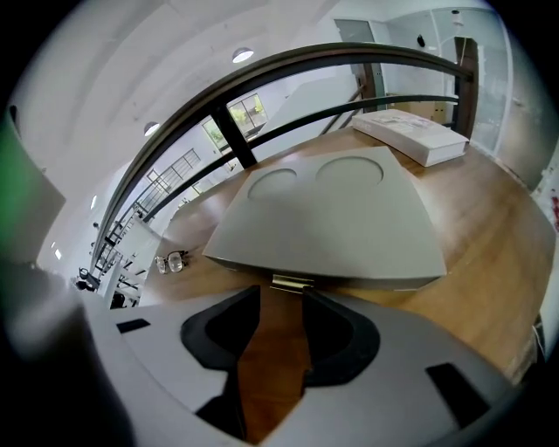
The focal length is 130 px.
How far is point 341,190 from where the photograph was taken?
13.4 centimetres

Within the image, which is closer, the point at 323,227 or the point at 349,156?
the point at 323,227

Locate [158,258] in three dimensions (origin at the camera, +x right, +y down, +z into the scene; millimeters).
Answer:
(-328, 94, 275)

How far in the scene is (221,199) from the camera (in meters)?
0.363

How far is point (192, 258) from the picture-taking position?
0.826 ft

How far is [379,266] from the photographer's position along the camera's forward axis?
78 mm

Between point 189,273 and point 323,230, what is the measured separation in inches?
10.39

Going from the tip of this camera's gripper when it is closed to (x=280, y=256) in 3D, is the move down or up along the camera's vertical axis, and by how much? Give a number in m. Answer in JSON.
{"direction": "up", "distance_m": 0.023}

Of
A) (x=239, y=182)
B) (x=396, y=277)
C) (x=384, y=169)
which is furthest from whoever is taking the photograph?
(x=239, y=182)

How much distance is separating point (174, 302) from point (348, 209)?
329mm

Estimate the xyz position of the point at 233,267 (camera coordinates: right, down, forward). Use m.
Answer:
(-0.061, 0.058, 0.165)

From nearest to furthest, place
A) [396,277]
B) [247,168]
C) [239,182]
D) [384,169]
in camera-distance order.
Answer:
[396,277] < [384,169] < [239,182] < [247,168]

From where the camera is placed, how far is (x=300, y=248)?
112 mm

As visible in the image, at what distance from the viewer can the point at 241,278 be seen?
7.00 inches

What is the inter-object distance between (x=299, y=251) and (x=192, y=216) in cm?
41.4

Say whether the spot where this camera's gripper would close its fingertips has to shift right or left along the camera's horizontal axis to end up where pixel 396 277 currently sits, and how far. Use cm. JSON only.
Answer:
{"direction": "right", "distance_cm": 8.7}

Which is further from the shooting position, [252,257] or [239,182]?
[239,182]

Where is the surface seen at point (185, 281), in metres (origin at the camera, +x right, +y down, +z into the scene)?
(-0.187, 0.114, 0.217)

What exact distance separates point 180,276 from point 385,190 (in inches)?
14.95

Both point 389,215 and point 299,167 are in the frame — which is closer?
point 389,215

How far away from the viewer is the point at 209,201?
0.397m

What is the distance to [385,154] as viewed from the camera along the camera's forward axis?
0.124 m

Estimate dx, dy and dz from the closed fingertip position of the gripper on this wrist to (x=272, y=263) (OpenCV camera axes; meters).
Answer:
(0.001, -0.015, 0.018)

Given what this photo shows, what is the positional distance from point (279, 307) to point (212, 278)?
129 millimetres

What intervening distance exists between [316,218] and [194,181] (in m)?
0.590

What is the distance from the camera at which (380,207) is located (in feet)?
0.330

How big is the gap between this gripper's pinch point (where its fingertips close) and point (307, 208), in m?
0.083
